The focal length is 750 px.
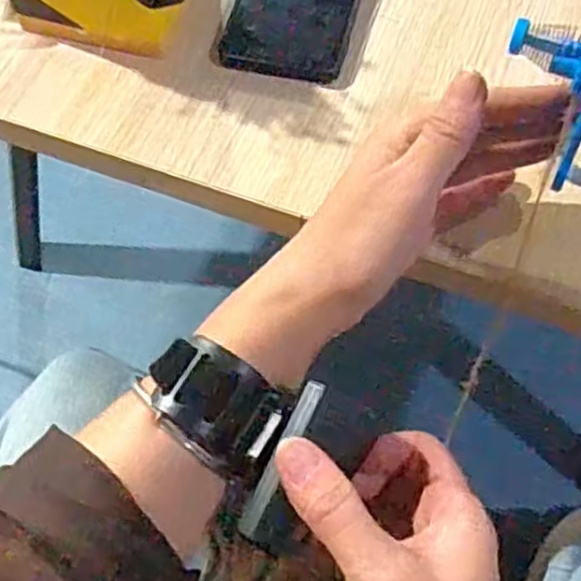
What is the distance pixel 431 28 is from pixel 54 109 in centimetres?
24.1

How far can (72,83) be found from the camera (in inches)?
17.98

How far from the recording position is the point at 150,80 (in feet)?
1.494

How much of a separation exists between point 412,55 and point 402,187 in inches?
6.73

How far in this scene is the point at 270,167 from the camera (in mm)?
427

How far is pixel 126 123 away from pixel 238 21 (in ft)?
0.330

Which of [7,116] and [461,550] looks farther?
[7,116]

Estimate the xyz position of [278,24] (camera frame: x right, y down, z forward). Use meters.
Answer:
(-0.008, -0.169, 0.469)

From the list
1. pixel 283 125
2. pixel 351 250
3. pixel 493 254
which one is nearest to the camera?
pixel 351 250

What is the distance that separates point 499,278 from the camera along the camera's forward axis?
39.4cm

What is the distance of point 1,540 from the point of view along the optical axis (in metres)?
0.284

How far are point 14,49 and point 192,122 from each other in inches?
5.47

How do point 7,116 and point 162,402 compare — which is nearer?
point 162,402

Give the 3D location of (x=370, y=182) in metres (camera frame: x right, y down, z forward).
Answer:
(0.035, -0.047, 0.327)

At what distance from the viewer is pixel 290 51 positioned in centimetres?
46.4

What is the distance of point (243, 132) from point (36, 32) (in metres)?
0.168

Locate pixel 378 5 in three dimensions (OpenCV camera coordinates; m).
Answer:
(0.057, -0.186, 0.482)

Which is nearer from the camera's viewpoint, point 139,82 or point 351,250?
point 351,250

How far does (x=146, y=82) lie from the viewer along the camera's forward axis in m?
0.455

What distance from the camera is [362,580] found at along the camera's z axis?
27.2 cm

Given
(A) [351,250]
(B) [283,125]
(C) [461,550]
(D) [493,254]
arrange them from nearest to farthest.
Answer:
(C) [461,550] → (A) [351,250] → (D) [493,254] → (B) [283,125]

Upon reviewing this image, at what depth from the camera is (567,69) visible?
0.303m
